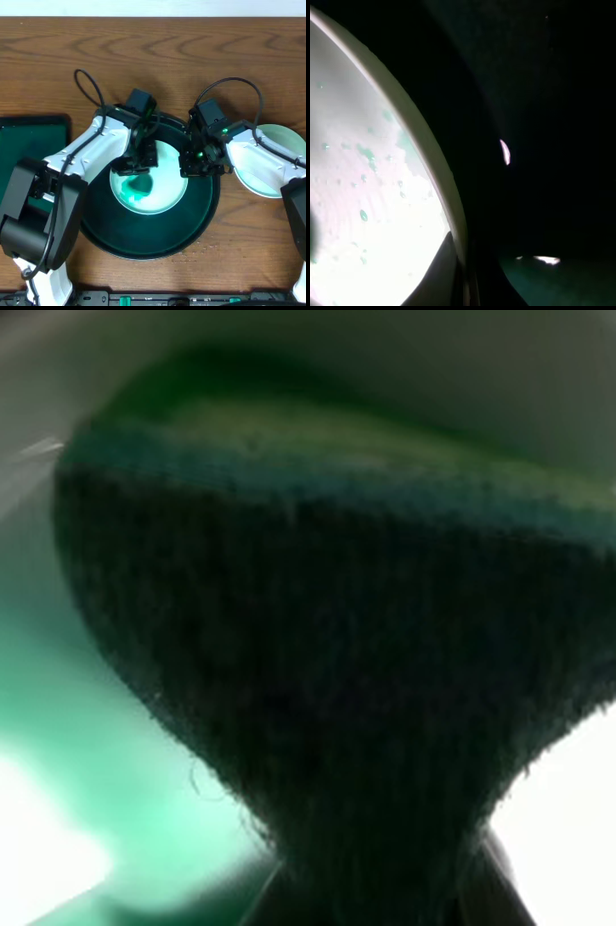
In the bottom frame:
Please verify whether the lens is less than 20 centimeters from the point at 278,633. Yes
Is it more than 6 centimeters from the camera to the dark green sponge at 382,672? Yes
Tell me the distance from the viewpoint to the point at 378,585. 7.5 centimeters
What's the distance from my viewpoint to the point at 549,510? 8.1 centimeters
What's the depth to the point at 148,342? 7.6 centimeters
